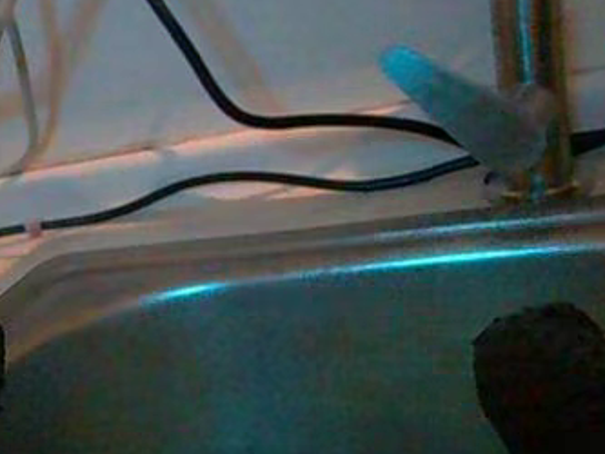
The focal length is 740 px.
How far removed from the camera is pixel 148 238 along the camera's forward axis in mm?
405

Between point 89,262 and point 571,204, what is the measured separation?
0.785ft

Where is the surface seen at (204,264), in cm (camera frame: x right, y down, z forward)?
(-4.9, 1.9, 35.9)

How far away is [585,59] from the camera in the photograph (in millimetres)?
364

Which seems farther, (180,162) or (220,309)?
(180,162)

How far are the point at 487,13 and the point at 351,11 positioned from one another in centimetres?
6.1

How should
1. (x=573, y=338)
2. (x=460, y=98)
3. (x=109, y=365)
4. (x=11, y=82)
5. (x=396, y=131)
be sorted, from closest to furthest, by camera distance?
(x=573, y=338), (x=460, y=98), (x=109, y=365), (x=396, y=131), (x=11, y=82)

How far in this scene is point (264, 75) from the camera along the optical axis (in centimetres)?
39.1

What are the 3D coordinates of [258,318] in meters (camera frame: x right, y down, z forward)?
(-0.021, 0.043, 0.340)

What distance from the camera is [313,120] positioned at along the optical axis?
354 mm

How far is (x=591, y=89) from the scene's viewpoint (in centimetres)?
36.5

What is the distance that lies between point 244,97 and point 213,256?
0.314 feet

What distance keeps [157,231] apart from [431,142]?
0.156 m

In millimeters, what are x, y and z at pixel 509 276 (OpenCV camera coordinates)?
(82, 21, 307)

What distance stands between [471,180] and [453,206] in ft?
0.076

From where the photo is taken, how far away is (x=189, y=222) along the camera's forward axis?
41.1 centimetres

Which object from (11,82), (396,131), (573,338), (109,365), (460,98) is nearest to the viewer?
(573,338)

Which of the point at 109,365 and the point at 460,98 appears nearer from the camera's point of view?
the point at 460,98

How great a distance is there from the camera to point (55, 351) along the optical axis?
32.7 cm

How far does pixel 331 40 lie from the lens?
371 millimetres

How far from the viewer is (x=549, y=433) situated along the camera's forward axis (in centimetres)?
8.9

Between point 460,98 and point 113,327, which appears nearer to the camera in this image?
point 460,98

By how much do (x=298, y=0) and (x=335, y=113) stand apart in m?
0.059
